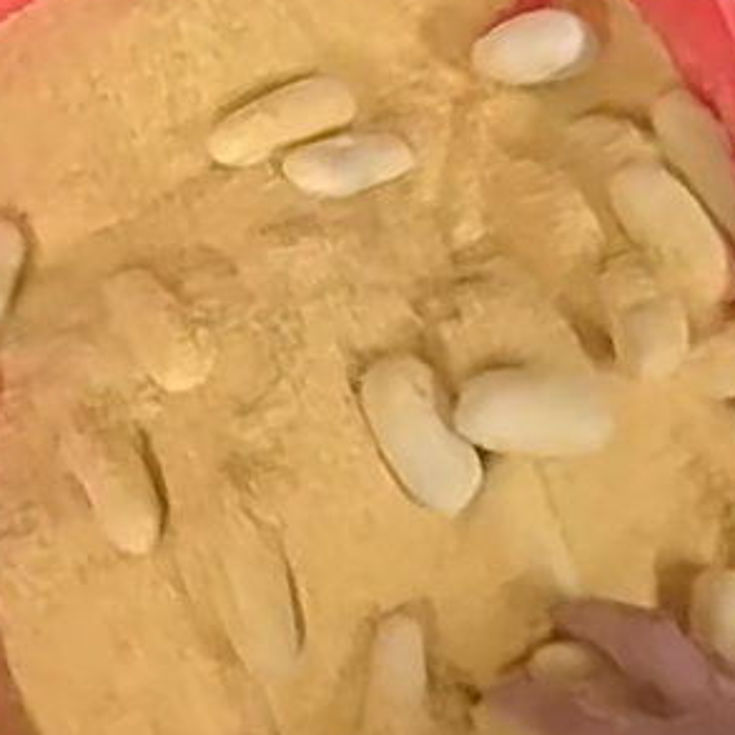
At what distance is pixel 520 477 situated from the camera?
1.897ft

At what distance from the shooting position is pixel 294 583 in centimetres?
56.2

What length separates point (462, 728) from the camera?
0.56 metres

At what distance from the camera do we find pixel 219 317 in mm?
597

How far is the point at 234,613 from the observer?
558 millimetres

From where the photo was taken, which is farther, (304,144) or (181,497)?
(304,144)

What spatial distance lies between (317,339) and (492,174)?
5.80 inches

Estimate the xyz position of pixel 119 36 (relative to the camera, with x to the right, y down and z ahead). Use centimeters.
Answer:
(-11.8, -15.8, 66.9)

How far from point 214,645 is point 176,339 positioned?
0.412ft

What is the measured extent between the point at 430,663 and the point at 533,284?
173mm

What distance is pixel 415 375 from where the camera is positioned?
57.6 centimetres

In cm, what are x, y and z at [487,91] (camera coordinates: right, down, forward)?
(6.0, -13.8, 71.7)

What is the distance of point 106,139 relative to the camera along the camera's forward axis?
674 millimetres

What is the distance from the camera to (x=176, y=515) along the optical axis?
58.3cm

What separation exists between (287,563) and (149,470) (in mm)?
75

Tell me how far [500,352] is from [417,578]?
0.10 metres

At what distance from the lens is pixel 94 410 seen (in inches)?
23.72

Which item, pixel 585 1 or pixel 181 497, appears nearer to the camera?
pixel 181 497

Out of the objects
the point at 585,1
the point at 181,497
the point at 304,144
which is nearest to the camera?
the point at 181,497

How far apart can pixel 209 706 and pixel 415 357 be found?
0.531ft

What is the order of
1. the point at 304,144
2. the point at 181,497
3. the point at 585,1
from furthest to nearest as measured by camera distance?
the point at 585,1, the point at 304,144, the point at 181,497

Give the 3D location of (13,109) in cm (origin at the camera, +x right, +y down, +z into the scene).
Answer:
(-17.4, -12.7, 68.8)
